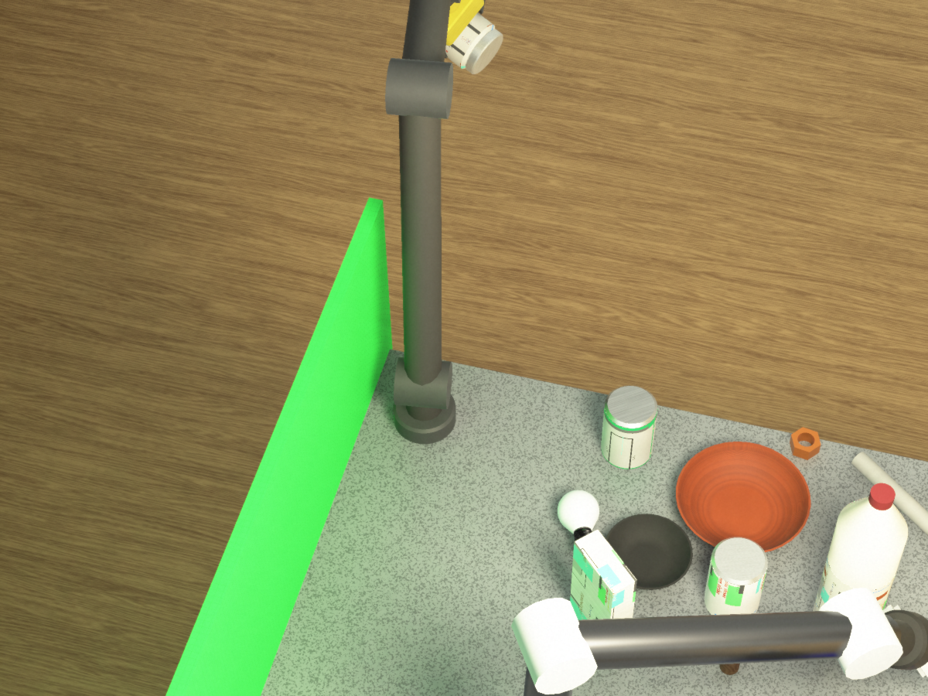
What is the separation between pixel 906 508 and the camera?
2612 millimetres

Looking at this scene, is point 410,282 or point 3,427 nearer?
point 410,282

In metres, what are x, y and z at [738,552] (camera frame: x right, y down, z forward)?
(0.361, 0.269, 2.467)

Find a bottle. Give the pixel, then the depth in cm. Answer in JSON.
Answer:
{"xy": [864, 547], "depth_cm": 231.4}

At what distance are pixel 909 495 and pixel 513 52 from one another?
2144mm

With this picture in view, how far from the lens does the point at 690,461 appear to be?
2.64 meters

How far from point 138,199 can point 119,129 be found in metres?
0.23

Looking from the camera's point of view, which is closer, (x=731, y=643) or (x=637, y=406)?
(x=731, y=643)

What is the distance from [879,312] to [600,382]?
24.79 inches

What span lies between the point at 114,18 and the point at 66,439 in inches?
49.59

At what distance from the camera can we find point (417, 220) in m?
2.42

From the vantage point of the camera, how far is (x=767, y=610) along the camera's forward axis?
8.327 ft

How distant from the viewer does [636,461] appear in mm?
2663

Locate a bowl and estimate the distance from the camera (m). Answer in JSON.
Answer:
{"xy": [743, 495], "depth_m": 2.648}

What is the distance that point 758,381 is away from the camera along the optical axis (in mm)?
3881

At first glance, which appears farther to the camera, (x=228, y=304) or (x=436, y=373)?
(x=228, y=304)

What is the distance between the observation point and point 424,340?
2.57 m

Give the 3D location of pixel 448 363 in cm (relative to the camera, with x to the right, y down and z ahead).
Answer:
(-2.2, 2.2, 265.0)

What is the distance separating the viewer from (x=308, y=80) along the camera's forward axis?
14.575ft
